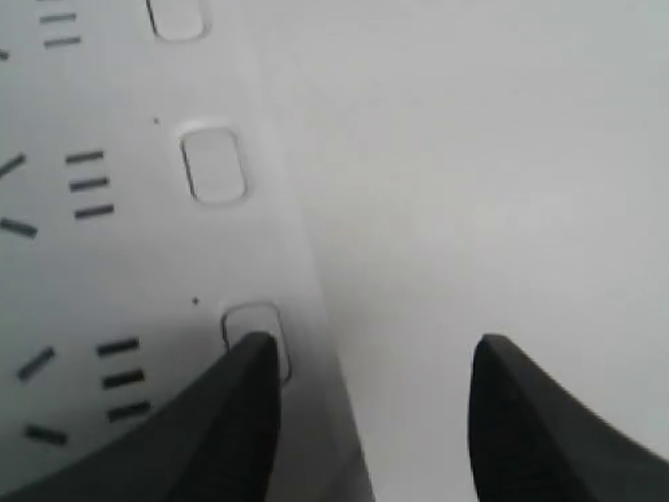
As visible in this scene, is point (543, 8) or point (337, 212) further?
point (543, 8)

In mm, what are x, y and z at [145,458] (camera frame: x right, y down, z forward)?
(-21, 23, 75)

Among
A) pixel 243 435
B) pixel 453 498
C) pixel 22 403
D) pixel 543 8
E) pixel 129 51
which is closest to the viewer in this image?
pixel 243 435

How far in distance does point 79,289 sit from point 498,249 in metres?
0.11

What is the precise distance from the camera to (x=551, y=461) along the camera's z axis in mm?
76

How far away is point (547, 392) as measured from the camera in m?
0.09

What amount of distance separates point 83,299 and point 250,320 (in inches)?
1.22

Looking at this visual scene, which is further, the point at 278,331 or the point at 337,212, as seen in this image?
the point at 337,212

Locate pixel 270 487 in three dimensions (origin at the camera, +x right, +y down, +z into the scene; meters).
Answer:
(-0.012, 0.043, 0.124)

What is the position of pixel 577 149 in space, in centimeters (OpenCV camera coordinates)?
(7.5, -3.2, 20.1)

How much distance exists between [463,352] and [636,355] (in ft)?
0.17

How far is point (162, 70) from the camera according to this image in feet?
0.47

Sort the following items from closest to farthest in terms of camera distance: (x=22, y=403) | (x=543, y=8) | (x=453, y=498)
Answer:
(x=22, y=403)
(x=453, y=498)
(x=543, y=8)

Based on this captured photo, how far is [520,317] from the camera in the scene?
7.24 inches

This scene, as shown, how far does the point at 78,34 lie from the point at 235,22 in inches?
1.32

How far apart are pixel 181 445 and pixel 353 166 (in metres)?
0.12

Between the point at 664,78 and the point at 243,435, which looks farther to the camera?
the point at 664,78

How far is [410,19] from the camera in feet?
0.67

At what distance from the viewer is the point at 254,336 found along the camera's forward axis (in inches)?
4.53

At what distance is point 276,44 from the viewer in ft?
0.64

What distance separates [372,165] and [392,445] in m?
0.08

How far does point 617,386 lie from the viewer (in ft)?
0.60

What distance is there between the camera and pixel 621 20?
8.53 inches
